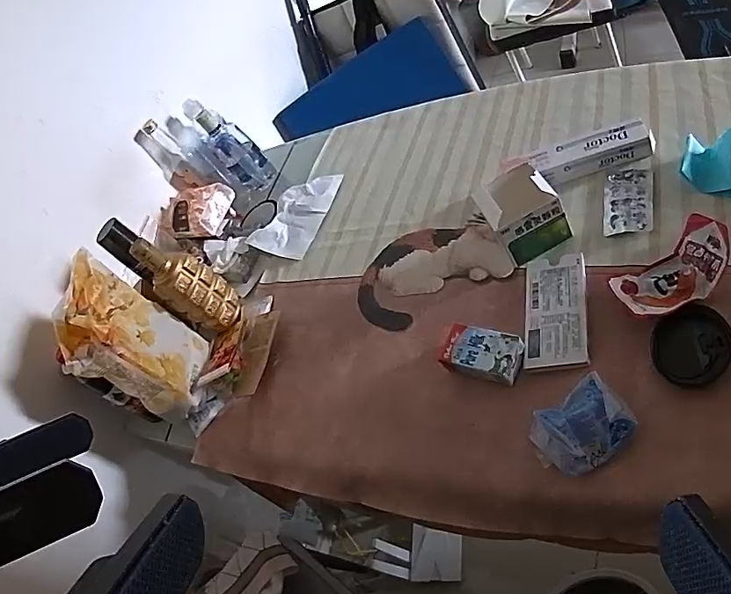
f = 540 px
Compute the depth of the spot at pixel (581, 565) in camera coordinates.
Around 97.8 cm.
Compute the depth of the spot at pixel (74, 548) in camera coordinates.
Around 73.6 cm.
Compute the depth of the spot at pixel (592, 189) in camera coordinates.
Around 54.4 cm.
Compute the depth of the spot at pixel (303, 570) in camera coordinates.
Around 84.8 cm.
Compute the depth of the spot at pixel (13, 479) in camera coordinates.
Around 16.2 cm.
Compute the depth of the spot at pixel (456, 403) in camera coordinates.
Around 49.1 cm.
